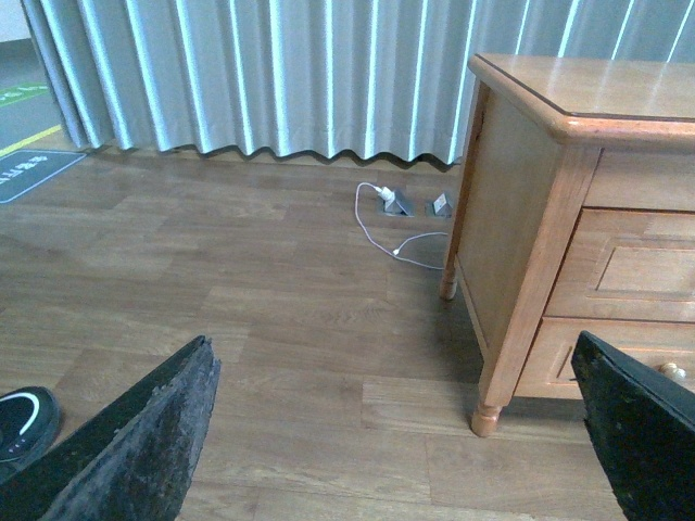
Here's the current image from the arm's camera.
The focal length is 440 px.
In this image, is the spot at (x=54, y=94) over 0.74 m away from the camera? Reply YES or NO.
YES

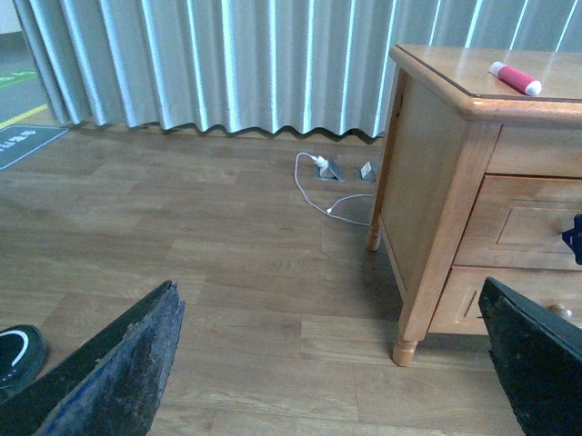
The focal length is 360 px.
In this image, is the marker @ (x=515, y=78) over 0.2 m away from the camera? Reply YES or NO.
YES

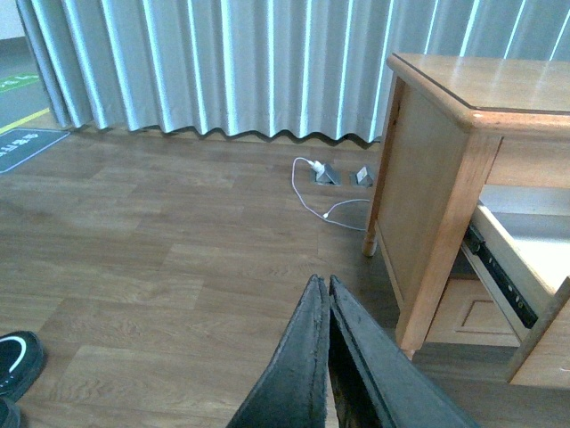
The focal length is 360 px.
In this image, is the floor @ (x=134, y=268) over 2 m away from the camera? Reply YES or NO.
NO

